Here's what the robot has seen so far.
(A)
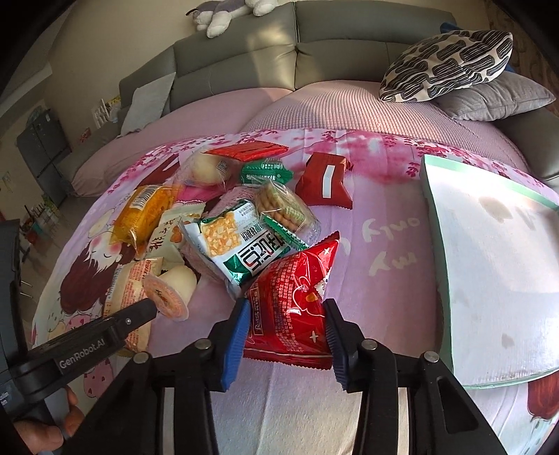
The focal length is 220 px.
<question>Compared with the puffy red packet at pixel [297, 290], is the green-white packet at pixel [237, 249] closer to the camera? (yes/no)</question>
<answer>no</answer>
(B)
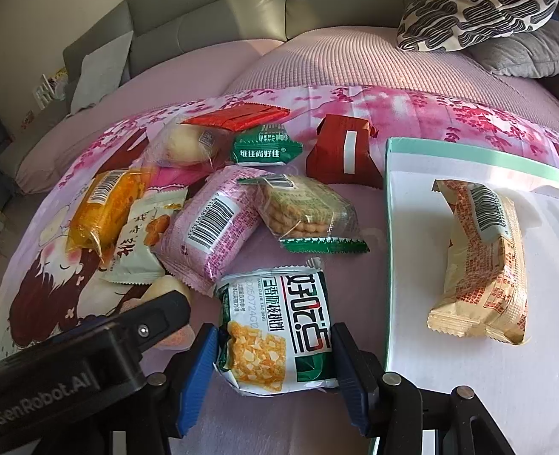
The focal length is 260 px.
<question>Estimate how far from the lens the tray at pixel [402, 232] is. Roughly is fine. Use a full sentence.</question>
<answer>Seen from the camera, the tray at pixel [402, 232] lies at a depth of 16 centimeters.</answer>
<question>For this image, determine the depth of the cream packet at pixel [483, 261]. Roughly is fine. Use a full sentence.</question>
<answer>The camera depth at the cream packet at pixel [483, 261] is 10 centimeters.</answer>
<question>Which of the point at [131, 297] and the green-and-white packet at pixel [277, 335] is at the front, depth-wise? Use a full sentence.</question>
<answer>Of the two, the point at [131, 297] and the green-and-white packet at pixel [277, 335], the one nearest the camera is the green-and-white packet at pixel [277, 335].</answer>
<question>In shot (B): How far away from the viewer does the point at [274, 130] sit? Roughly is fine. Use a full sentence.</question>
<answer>The distance between the camera and the point at [274, 130] comes out to 21 centimeters.</answer>
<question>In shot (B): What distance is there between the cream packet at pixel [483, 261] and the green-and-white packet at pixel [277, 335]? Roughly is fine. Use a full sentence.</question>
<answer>The direct distance between the cream packet at pixel [483, 261] and the green-and-white packet at pixel [277, 335] works out to 10 centimeters.</answer>
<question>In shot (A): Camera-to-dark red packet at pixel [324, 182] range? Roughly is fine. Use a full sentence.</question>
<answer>The distance from the camera to the dark red packet at pixel [324, 182] is 20 centimeters.</answer>
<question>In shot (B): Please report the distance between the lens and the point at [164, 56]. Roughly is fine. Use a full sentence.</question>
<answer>Looking through the camera, the point at [164, 56] is about 86 centimeters away.</answer>
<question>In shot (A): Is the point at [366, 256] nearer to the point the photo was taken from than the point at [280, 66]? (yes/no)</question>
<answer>yes</answer>
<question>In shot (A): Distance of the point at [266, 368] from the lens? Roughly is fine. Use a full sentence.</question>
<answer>The range from the camera to the point at [266, 368] is 13 centimeters.</answer>
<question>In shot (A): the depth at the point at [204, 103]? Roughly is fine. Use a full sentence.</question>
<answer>The point at [204, 103] has a depth from the camera of 75 centimeters.</answer>
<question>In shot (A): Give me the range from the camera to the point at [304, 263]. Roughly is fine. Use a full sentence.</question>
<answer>From where the picture was taken, the point at [304, 263] is about 12 centimeters away.</answer>
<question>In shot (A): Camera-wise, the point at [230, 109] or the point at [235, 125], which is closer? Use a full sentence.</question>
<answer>Of the point at [230, 109] and the point at [235, 125], the lower depth value goes to the point at [235, 125].</answer>
